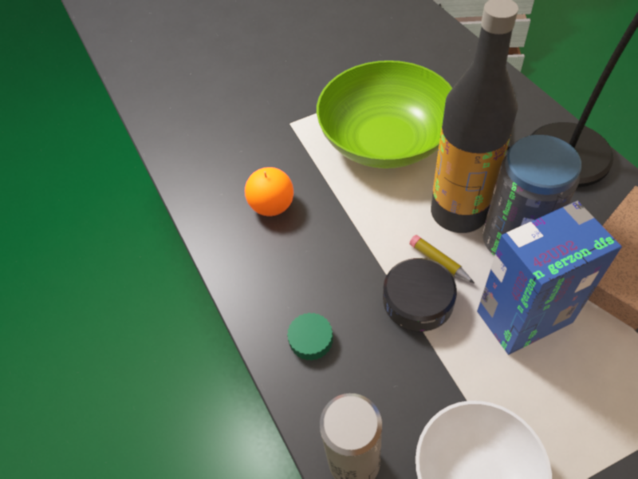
camera depth of the bottle at <476, 127>: 594 mm.
sensor-to-can at <352, 437> distance: 478 mm.
the jar at <531, 184> depth from viewpoint: 594 mm.
depth of pixel <9, 336>: 1716 mm.
which nearer pixel <352, 424> vs pixel <467, 61>: Pixel <352, 424>.
distance from camera to pixel <451, 345>: 659 mm.
pixel <76, 132> camera range: 2203 mm.
